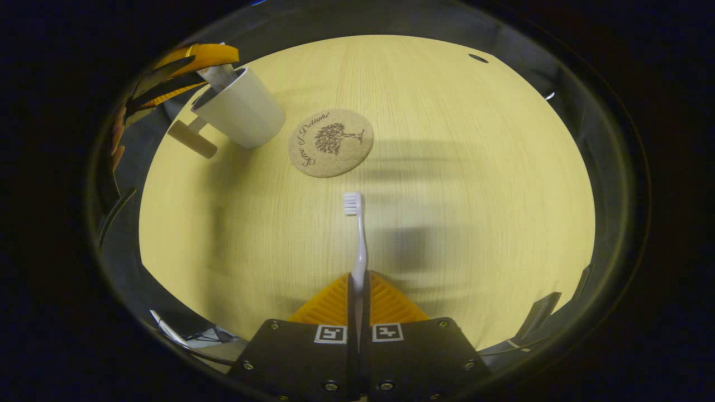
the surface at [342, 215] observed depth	7.0 inches
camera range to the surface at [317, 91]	8.3 inches
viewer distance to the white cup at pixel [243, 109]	5.4 inches
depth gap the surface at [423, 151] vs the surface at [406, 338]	4.2 inches
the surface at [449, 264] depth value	6.1 inches
